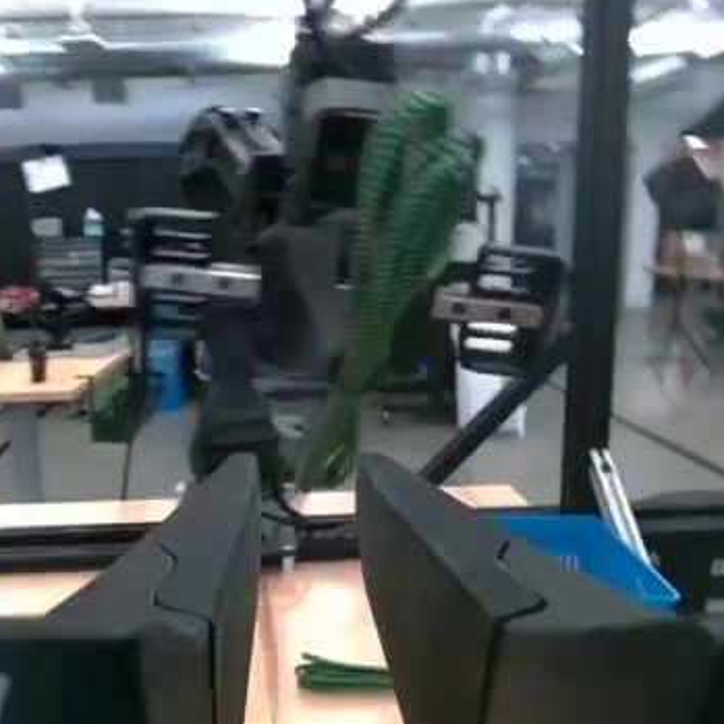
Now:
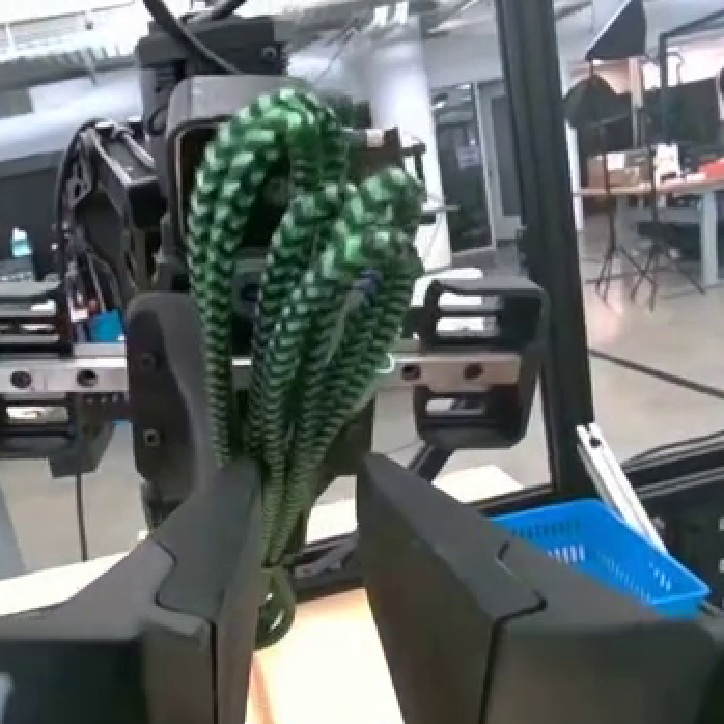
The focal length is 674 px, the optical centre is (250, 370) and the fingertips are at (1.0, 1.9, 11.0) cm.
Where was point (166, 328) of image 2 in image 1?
[294, 251]
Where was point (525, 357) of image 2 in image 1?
[546, 312]
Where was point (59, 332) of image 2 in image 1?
[205, 252]
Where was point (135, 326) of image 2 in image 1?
[269, 247]
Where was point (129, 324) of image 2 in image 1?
[263, 246]
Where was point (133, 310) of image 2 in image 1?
[267, 236]
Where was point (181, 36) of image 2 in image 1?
[321, 46]
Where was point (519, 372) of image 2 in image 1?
[540, 321]
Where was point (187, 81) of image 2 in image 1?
[322, 80]
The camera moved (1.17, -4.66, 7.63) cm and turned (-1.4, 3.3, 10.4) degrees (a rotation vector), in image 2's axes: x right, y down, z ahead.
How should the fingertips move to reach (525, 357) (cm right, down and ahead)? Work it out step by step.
In image 1: (546, 312)
Lens distortion: small
Corrected for the turn = (546, 312) rotated by (1.4, -3.3, -10.4) degrees = (486, 249)
Disparity in y = 249 - 357 = -108 px
Pixels from centre = 249 - 370 = -121 px
Depth = (focal length * move down - pixels from centre * move ahead) / disparity = (674 * (-4.66) - (-121) * 7.63) / (-108) = (-3140.84 - (-923.23)) / (-108) = -2217.61 / (-108) = 20.5 cm
Right of the camera = (x - centre x) * depth / focal length = (525 - 250) * 20.5 / 674 = 8.4 cm
Down from the camera = (y - centre y) * depth / focal length = (357 - 370) * 20.5 / 674 = -0.4 cm
From the fingertips = (right, down, depth) - fingertips = (8.4, -0.4, 20.5) - (1.0, 1.9, 11.0) = (7.4, -2.3, 9.5) cm
Between the fingers? no
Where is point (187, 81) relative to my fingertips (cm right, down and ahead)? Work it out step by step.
In image 1: (322, 80)
Lens distortion: small
Corrected for the turn = (322, 80) rotated by (1.4, -3.3, -10.4) degrees = (228, 56)
Disparity in x = 228 - 187 = 41 px
Pixels from centre = 228 - 250 = -22 px
Depth = (focal length * move right - pixels from centre * move ahead) / disparity = (674 * 1.17 - (-22) * 7.63) / 41 = (788.58 - (-167.86)) / 41 = 956.44 / 41 = 23.3 cm
Right of the camera = (x - centre x) * depth / focal length = (187 - 250) * 23.3 / 674 = -2.2 cm
Down from the camera = (y - centre y) * depth / focal length = (81 - 370) * 23.3 / 674 = -10.0 cm
From the fingertips = (right, down, depth) - fingertips = (-2.2, -10.0, 23.3) - (1.0, 1.9, 11.0) = (-3.2, -11.9, 12.3) cm
Between the fingers? no
